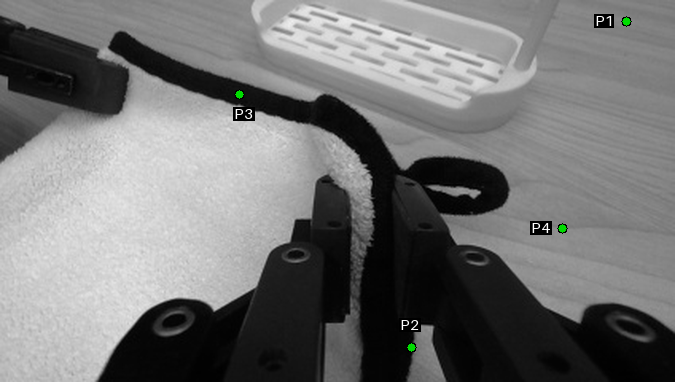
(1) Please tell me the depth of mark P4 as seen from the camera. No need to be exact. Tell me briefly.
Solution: Mark P4 appears at a camera distance of 14 cm.
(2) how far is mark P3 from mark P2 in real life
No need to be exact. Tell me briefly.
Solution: Mark P2 and mark P3 are 11 cm apart.
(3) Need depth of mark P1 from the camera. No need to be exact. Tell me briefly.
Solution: The z-distance from the camera to mark P1 is 24 cm.
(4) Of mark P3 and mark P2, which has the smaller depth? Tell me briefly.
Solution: Checking mark P3 against mark P2, the one with less depth is mark P2.
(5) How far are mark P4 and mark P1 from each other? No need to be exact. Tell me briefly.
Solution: The segment joining mark P4 and mark P1 has a length of 19 cm.
